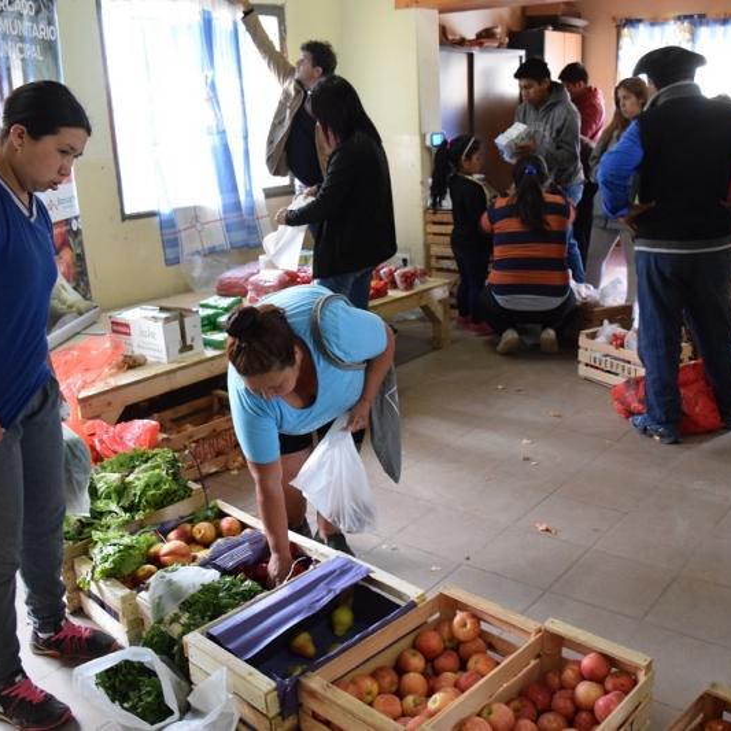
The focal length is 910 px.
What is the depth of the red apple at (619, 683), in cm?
202.1
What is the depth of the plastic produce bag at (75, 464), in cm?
273.0
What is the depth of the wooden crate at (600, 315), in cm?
559.0
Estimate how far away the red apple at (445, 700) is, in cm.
201.2
